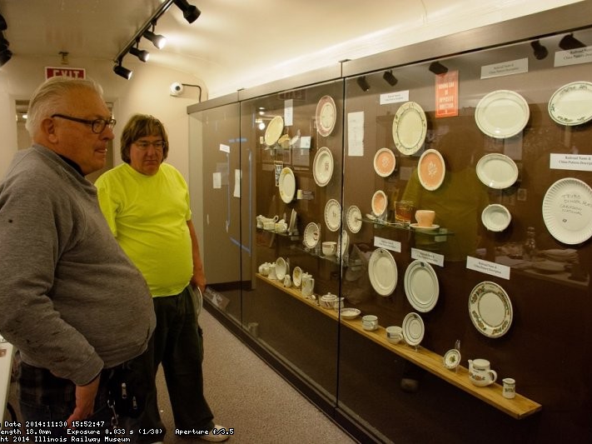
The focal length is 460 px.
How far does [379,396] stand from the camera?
246cm

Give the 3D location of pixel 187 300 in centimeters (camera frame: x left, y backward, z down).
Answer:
(53, -227, 39)

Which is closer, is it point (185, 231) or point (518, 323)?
point (518, 323)

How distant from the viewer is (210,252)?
4.76m

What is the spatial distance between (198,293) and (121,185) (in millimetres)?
736

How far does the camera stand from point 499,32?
1.64 meters

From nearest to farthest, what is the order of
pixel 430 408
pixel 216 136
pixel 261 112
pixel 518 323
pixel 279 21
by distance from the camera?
pixel 518 323
pixel 430 408
pixel 279 21
pixel 261 112
pixel 216 136

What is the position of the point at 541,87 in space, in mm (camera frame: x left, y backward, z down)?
(-883, -1638, -485)

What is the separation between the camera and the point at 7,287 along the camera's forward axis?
104cm

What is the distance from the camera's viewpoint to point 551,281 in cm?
167

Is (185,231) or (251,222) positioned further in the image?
(251,222)

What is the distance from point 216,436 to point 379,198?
5.01ft

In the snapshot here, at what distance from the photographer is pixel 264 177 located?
11.8 feet

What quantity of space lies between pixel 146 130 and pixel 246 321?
2178 millimetres

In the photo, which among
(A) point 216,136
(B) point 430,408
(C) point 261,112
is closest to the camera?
(B) point 430,408

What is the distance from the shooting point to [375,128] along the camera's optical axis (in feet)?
7.90

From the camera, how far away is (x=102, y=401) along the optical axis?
1.40 metres

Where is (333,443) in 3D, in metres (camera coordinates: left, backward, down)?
(-0.20, -2.42, 1.17)

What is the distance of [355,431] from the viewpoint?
2459mm

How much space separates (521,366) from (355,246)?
1083 mm

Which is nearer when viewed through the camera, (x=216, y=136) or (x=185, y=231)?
(x=185, y=231)

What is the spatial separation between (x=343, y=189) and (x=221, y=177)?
1949 mm

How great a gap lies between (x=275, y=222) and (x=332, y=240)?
2.38 feet
